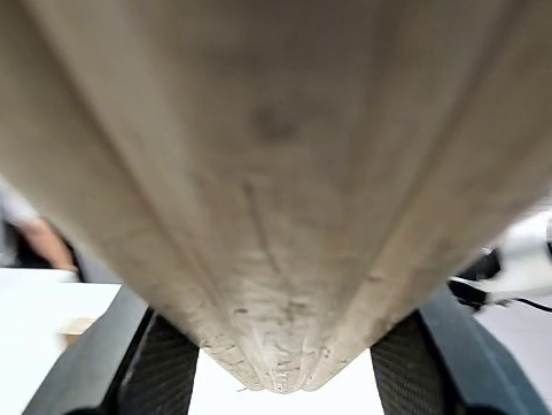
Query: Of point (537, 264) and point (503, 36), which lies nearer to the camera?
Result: point (503, 36)
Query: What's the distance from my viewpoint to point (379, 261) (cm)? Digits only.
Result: 5.3
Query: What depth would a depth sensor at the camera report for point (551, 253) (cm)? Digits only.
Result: 29.3
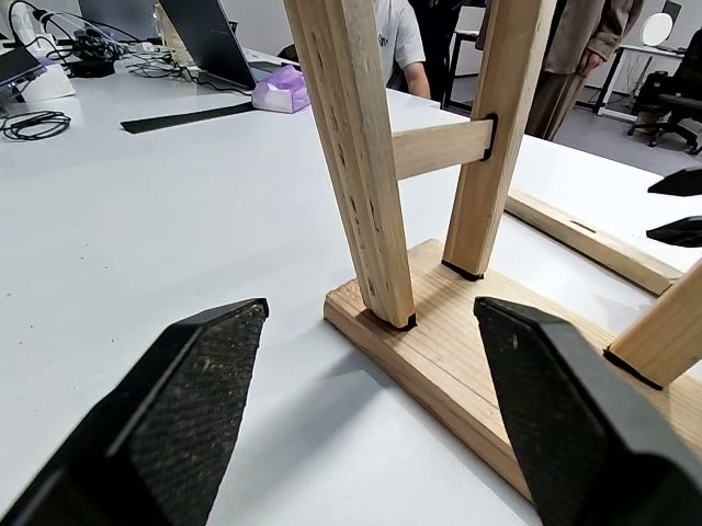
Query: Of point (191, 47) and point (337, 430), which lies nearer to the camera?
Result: point (337, 430)
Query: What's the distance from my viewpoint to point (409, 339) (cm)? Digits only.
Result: 21.8
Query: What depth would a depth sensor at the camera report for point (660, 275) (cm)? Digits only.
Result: 30.5
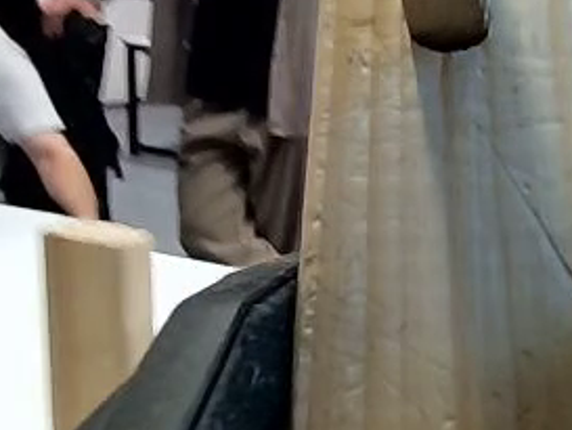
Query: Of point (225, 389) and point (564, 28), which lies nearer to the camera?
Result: point (225, 389)
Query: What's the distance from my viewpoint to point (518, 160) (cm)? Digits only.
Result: 8.0
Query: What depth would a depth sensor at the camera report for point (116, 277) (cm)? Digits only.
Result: 23.5
